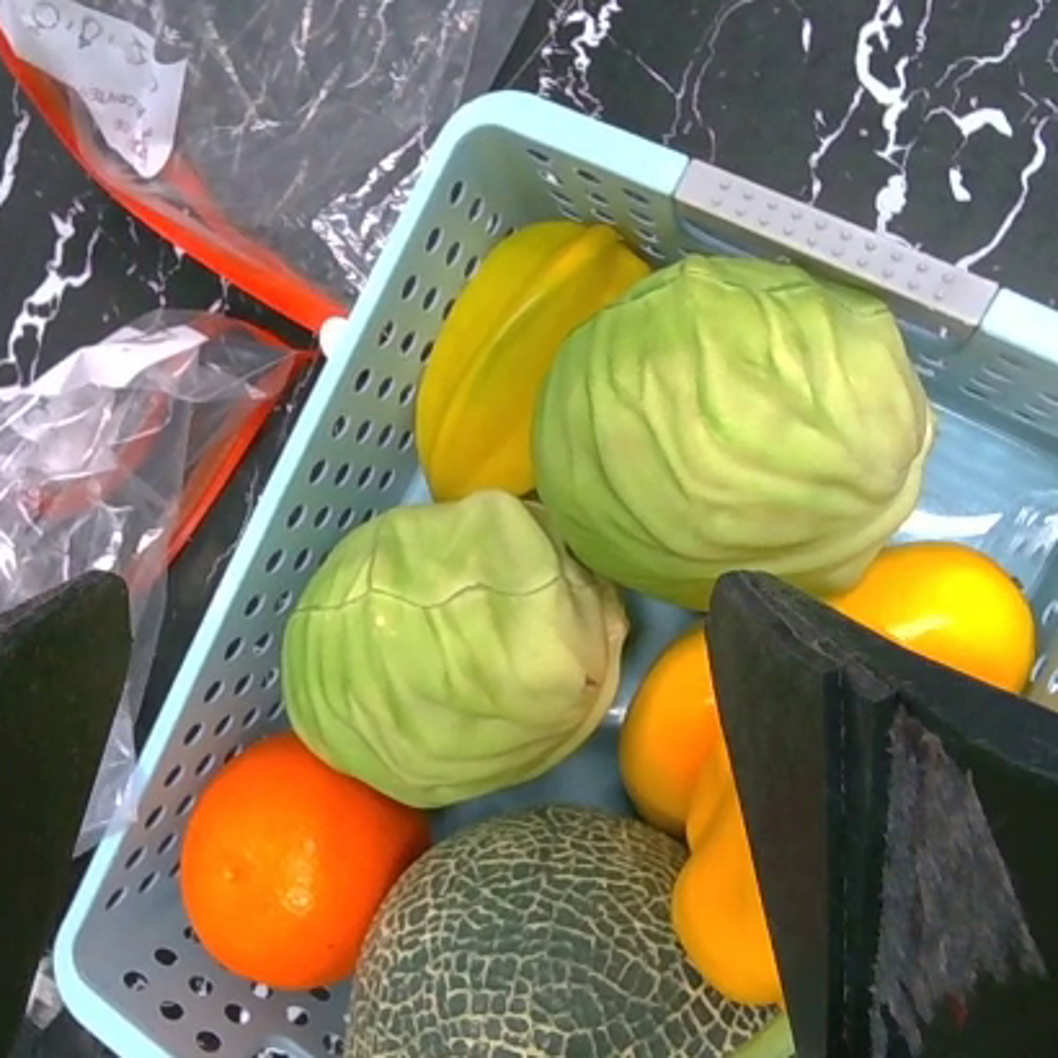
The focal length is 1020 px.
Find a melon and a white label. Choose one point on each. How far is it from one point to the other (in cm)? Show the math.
Melon: pixel (519, 961), depth ~ 23.8 cm
White label: pixel (78, 45), depth ~ 36.2 cm
Difference across the image ~ 30.9 cm
Depth difference = 36.2 - 23.8 = 12.4 cm
Distance = sqrt(difference across the image**2 + depth difference**2) = sqrt(30.9**2 + 12.4**2) = 33.3 cm
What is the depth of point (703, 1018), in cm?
23.2
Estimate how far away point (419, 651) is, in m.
0.252
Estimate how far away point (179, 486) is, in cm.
35.3
